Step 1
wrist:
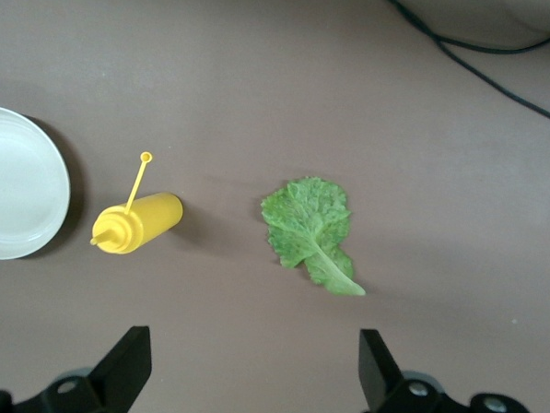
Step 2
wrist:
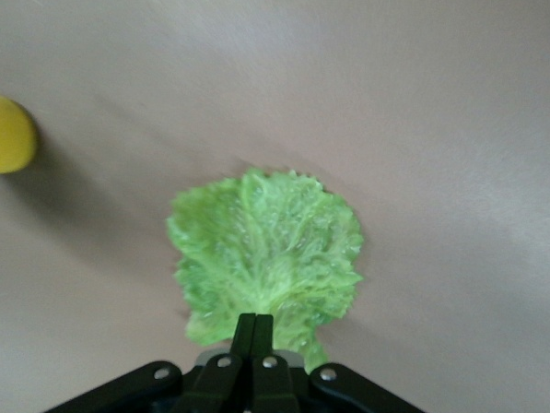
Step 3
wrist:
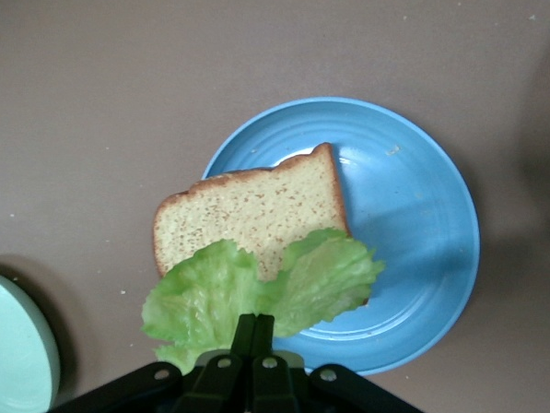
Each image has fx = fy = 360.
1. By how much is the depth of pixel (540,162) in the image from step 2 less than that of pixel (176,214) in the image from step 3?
62 mm.
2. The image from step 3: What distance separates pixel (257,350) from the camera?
128 mm.
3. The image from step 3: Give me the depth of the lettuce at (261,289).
160 mm.
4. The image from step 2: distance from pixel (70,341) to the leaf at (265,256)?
167 mm.
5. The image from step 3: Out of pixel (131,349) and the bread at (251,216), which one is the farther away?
Pixel (131,349).
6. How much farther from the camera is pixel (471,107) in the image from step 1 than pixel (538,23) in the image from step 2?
276 mm.
